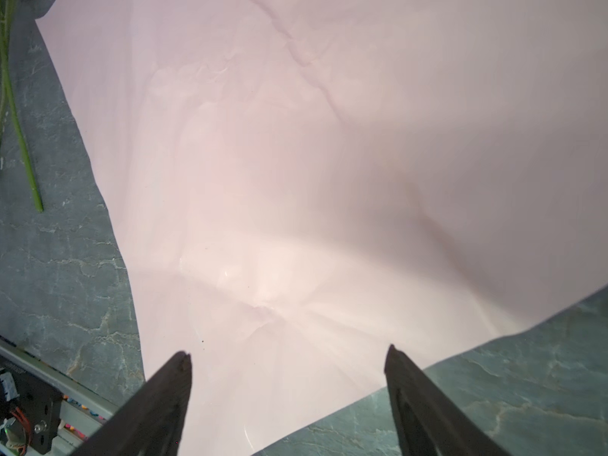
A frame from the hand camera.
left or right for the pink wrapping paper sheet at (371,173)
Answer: right
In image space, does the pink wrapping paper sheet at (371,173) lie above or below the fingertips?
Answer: above
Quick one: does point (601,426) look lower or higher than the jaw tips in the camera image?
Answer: lower
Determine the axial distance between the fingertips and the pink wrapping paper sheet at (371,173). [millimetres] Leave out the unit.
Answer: 128
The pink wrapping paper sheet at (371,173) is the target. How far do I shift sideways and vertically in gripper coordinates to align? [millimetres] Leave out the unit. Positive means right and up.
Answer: [67, 29]
